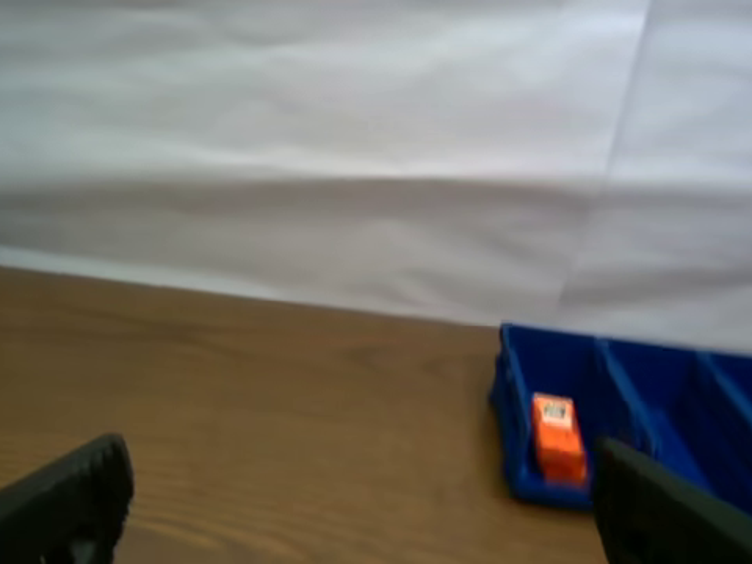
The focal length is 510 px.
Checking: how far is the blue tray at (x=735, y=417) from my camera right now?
43.2 cm
